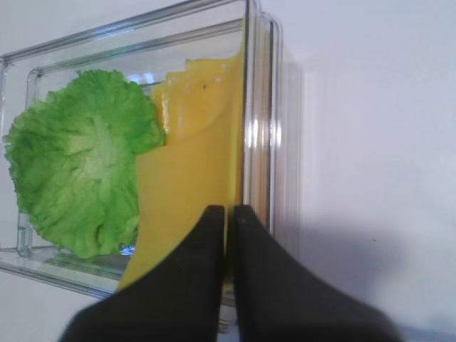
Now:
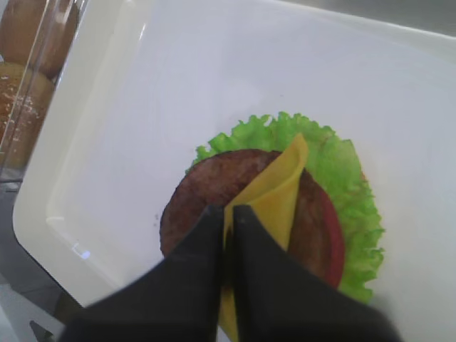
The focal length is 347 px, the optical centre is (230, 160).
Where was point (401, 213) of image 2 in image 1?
out of view
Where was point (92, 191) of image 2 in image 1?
out of view
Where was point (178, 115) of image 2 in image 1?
out of view
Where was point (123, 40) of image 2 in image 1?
out of view
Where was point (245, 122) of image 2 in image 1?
out of view
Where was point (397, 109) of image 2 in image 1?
out of view
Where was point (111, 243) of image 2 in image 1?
out of view
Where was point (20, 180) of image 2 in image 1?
out of view
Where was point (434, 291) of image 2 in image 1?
out of view
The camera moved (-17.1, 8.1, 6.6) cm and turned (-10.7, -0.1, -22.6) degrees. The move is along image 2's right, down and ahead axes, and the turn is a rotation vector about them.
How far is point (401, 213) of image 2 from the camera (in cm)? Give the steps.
Same point in image 1: out of view, so can't triangulate
Depth ≈ 17.7 cm
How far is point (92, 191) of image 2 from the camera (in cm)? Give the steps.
Same point in image 1: out of view, so can't triangulate
Depth ≈ 28.5 cm
